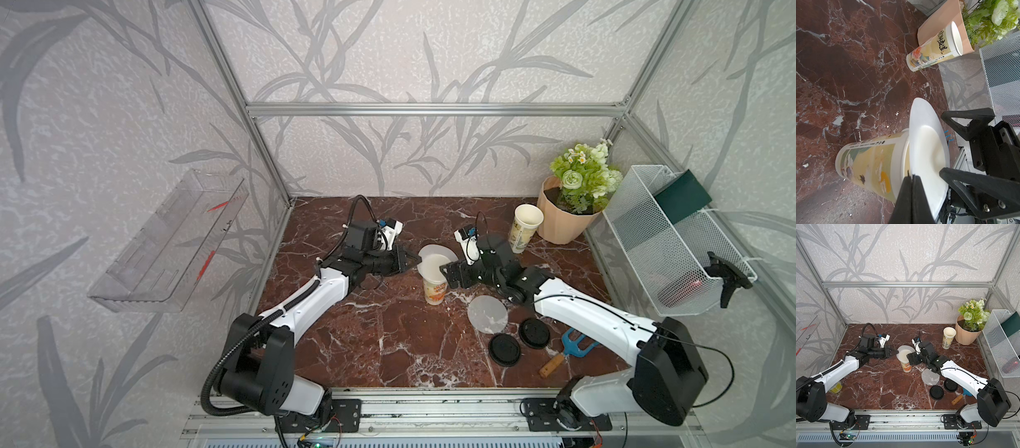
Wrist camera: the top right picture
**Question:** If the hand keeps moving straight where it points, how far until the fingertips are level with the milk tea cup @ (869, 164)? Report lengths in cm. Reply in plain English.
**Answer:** Something like 4.1 cm.

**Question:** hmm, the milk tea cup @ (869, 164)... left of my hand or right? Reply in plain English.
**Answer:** Hmm, left.

